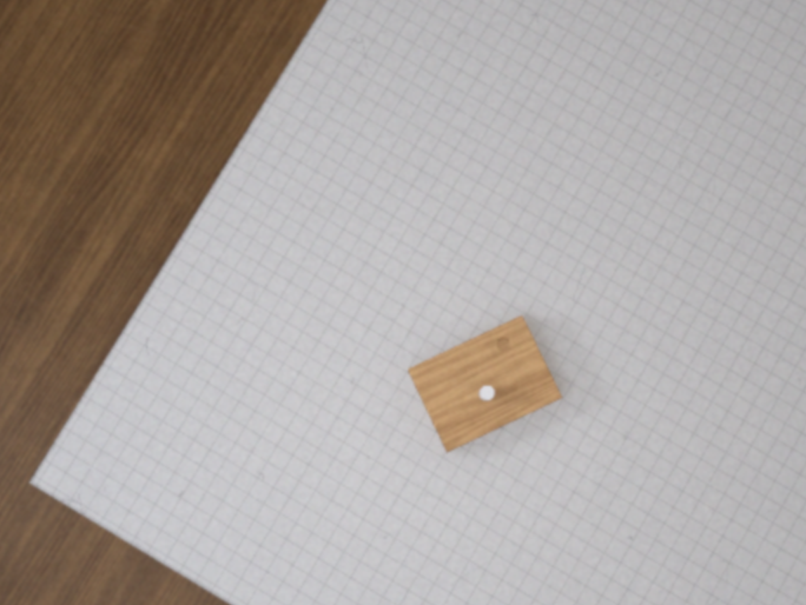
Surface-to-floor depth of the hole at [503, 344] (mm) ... 4
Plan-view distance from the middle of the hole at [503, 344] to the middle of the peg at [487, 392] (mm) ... 30
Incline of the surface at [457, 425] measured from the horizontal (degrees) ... 0
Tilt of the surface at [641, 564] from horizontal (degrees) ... 0
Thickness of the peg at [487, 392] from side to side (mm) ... 8
